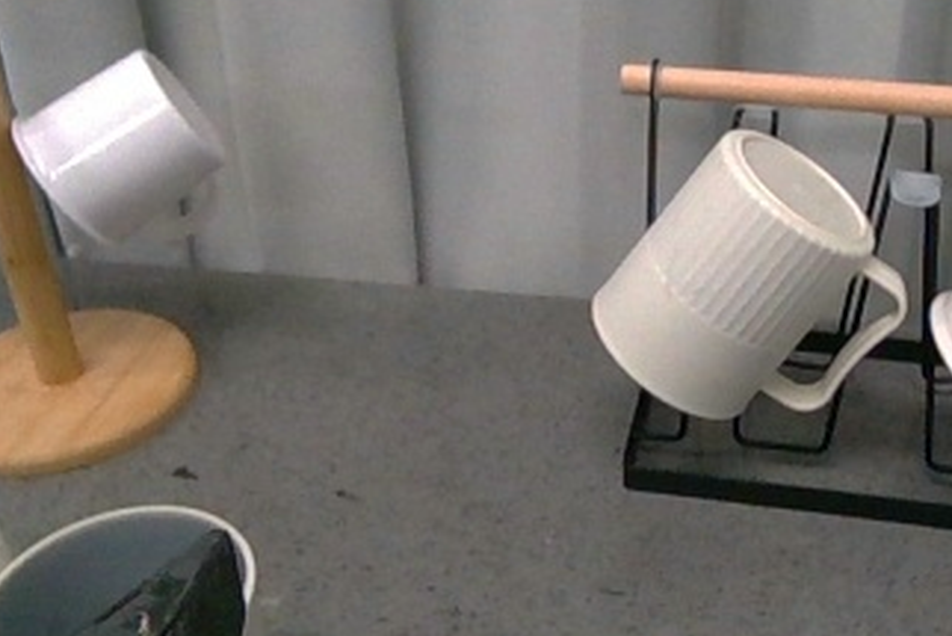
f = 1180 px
left or right the cup at (758, 247)	right
the cup at (758, 247) depth estimate (cm)	44.9
